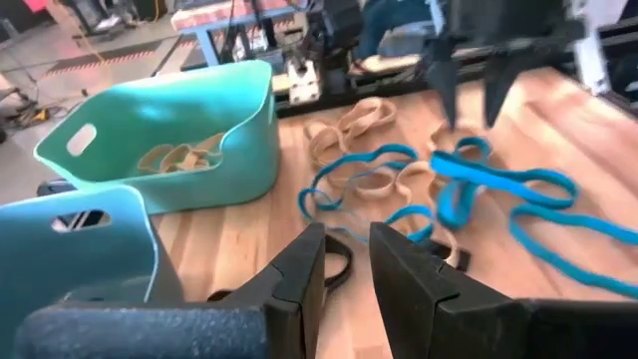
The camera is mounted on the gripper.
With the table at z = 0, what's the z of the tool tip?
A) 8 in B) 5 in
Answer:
A)
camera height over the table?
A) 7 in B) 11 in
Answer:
B)
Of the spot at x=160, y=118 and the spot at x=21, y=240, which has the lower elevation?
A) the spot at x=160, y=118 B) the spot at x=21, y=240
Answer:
A)
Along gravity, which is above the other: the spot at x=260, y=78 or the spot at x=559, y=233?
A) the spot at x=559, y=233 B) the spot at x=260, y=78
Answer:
B)
